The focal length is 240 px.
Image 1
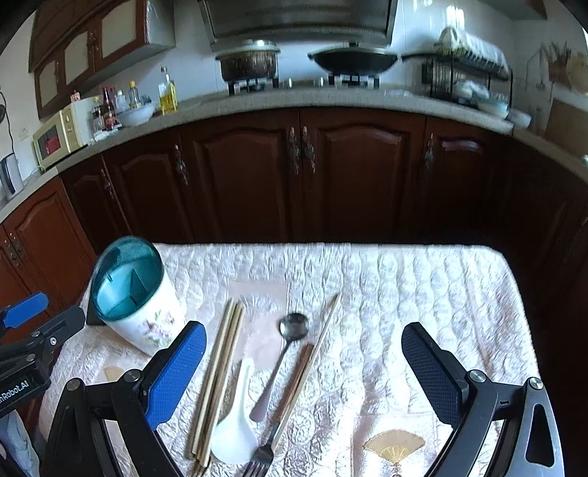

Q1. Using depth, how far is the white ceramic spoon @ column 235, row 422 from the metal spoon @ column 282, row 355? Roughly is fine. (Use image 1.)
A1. around 0.12 meters

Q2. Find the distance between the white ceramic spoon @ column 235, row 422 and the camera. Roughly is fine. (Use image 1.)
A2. around 0.23 meters

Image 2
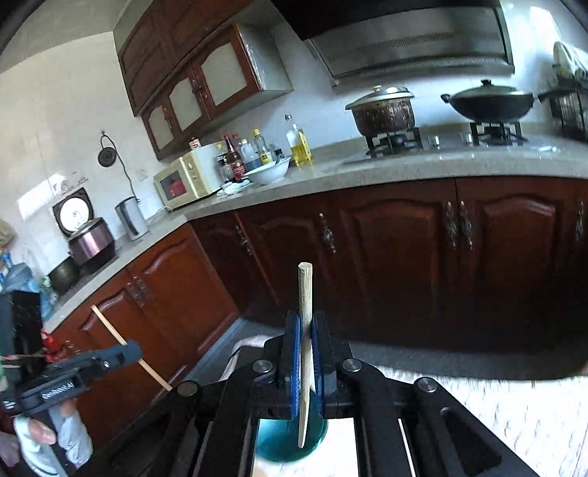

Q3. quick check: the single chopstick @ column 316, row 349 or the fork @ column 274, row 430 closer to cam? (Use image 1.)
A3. the fork

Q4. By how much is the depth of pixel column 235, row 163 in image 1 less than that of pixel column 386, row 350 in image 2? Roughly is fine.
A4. 0.15 meters

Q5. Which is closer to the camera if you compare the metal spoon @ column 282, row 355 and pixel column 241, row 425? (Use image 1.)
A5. pixel column 241, row 425

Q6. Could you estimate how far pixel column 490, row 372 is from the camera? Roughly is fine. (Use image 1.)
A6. around 0.21 meters

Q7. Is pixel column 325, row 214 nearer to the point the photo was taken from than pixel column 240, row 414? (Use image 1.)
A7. nope

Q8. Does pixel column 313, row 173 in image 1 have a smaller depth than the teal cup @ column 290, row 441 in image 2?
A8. nope

